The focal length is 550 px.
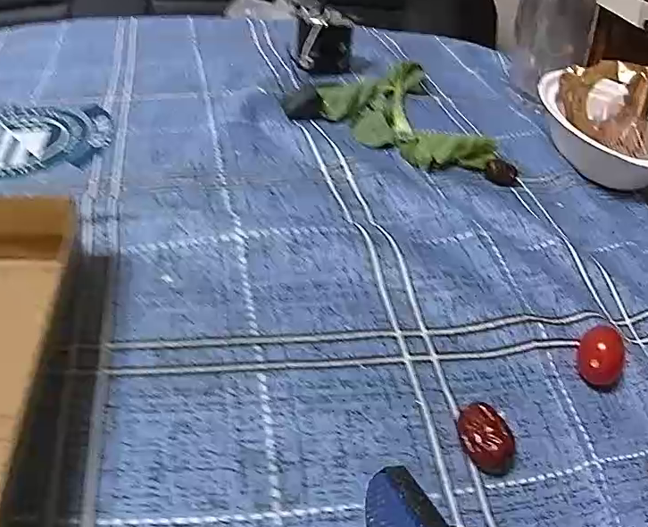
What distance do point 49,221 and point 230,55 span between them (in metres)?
0.357

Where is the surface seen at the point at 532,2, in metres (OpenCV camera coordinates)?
(0.244, -0.282, 0.524)

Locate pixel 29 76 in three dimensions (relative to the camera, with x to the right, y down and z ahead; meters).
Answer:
(-0.282, -0.197, 0.470)

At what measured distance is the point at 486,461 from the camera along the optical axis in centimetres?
21.1

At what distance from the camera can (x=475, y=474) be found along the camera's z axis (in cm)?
21.5

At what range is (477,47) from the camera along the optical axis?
671mm

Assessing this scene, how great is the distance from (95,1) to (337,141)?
3.467 feet

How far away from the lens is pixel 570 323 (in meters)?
0.296

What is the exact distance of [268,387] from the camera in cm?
23.3

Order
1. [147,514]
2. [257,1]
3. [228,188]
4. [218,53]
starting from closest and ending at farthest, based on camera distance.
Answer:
[147,514] < [228,188] < [218,53] < [257,1]

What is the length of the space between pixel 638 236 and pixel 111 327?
0.395 m

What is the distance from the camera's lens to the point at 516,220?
1.208 ft

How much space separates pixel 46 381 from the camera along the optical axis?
0.211m

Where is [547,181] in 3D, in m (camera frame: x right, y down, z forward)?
(0.189, -0.069, 0.429)

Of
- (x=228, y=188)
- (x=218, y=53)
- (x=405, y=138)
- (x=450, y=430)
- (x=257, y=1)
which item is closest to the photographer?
(x=450, y=430)

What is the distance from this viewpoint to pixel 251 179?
357mm

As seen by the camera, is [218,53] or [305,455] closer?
[305,455]

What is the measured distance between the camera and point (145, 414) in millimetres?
210

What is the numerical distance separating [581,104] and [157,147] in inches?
14.04

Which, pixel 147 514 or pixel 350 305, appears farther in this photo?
pixel 350 305

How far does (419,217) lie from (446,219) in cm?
1.7

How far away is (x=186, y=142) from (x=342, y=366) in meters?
0.223

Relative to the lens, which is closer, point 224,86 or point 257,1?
point 224,86
